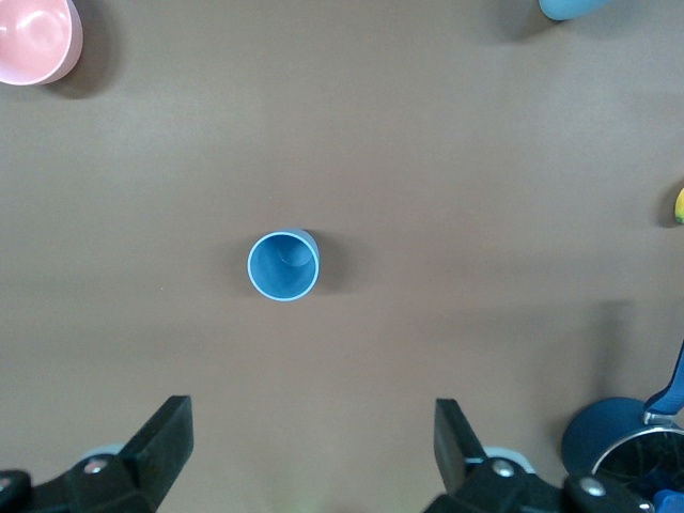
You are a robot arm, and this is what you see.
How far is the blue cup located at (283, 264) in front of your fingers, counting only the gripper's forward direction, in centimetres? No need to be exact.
38
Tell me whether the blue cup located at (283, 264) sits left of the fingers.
yes
